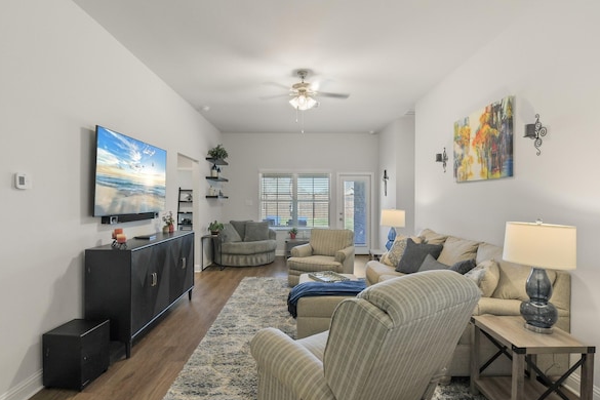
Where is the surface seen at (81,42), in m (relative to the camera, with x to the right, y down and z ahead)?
(-1.80, -1.29, 2.71)

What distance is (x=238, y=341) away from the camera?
304 centimetres

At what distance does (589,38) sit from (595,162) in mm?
816

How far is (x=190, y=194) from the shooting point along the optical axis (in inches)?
331

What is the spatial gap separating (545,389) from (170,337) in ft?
9.90

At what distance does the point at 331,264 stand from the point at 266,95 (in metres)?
2.62

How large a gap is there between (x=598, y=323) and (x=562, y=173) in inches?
39.9

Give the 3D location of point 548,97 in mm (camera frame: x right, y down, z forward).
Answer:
(1886, -775, 2524)

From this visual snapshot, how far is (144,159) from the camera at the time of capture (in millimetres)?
3617

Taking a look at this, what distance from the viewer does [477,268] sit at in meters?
2.69

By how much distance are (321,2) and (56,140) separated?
2273 mm

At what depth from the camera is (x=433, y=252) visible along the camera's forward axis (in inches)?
147

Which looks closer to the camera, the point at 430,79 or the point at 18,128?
the point at 18,128

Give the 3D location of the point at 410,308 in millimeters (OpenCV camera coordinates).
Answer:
(389, 380, 1156)

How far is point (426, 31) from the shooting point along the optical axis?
3.00m

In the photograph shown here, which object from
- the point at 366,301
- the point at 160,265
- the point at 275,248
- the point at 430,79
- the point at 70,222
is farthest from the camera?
the point at 275,248

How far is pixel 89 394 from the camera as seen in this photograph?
2236mm

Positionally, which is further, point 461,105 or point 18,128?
point 461,105

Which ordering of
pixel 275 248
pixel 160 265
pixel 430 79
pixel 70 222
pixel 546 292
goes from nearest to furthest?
pixel 546 292 < pixel 70 222 < pixel 160 265 < pixel 430 79 < pixel 275 248

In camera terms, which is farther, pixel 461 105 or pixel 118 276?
pixel 461 105

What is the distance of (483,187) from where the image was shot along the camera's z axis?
3.39 metres

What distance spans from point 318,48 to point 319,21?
1.64 feet

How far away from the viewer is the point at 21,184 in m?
2.12
